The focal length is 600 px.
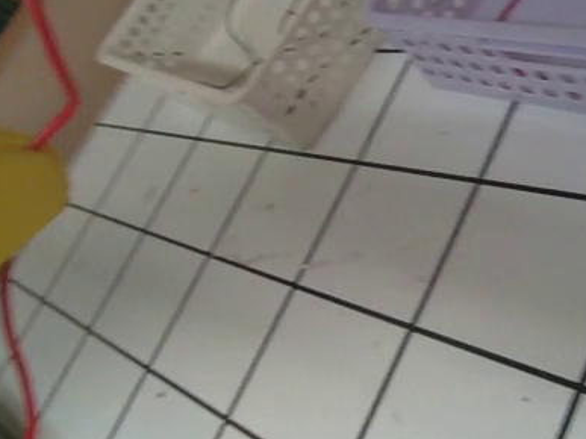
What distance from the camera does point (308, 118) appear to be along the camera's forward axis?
45.9 centimetres

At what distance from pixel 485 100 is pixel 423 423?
21.2 cm

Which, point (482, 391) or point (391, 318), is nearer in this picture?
point (482, 391)

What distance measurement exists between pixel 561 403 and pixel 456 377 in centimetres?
5.6

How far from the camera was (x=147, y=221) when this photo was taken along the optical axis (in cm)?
55.9

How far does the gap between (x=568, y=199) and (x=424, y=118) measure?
0.126 metres

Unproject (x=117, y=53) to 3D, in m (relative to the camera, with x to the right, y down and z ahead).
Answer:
(-0.168, -0.158, 0.601)

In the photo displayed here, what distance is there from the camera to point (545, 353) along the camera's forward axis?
11.33 inches

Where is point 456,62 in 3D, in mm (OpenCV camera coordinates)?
(100, -95, 368)

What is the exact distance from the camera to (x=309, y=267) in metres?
0.413

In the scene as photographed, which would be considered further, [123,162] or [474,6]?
[123,162]

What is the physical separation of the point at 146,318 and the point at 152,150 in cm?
19.6

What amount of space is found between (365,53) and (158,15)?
0.800 feet

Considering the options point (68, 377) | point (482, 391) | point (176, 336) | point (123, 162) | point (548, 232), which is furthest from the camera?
point (123, 162)

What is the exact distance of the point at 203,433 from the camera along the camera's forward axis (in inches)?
15.58

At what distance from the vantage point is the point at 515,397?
0.286m

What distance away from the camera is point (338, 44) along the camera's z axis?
452 mm

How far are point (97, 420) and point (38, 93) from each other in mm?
446

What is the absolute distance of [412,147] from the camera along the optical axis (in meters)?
0.410

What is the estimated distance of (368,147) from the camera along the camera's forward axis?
0.435 metres

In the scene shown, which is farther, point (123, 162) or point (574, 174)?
point (123, 162)

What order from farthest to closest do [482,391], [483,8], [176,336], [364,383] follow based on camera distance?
[176,336]
[483,8]
[364,383]
[482,391]

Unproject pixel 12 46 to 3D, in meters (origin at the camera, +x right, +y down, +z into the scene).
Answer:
(-0.322, -0.198, 0.727)
